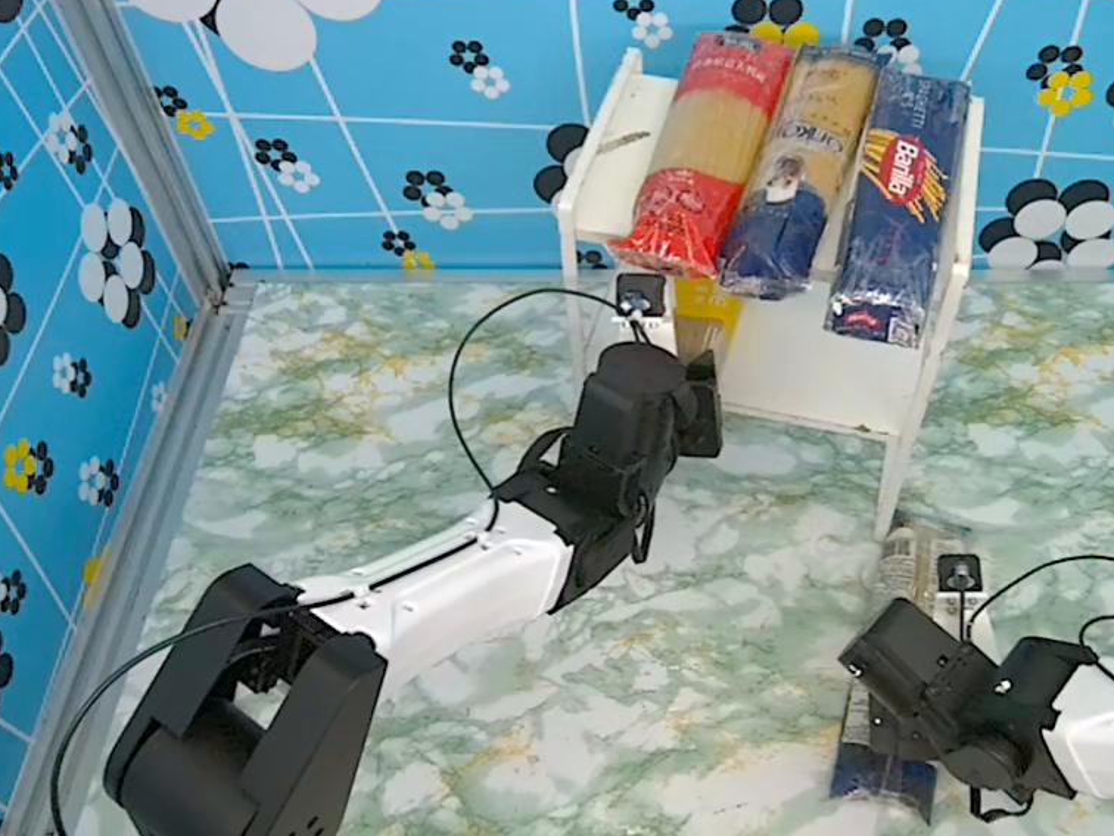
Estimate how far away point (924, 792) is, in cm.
85.3
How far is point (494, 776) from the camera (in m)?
0.880
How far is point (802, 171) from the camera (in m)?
0.786
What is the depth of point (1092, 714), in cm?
58.2
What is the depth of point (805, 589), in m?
0.984
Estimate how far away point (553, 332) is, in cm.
118.6
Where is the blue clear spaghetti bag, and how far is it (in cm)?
(781, 236), 73.6 cm
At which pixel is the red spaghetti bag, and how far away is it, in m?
(684, 211), 0.743 m
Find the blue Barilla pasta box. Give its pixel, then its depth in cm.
(892, 255), 71.9 cm
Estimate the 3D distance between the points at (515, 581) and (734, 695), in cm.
37.4
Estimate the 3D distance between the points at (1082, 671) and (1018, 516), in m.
0.431
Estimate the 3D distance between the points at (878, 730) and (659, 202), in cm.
43.1
